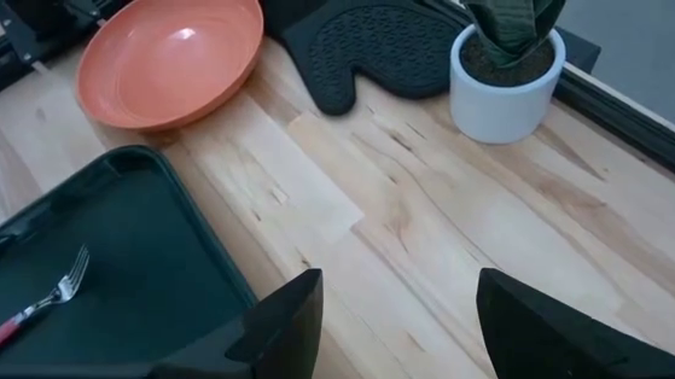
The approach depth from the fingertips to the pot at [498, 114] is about 26.7 cm.
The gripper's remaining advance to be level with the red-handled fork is 24.8 cm.
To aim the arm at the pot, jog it 11.1 cm right and 2.0 cm up.
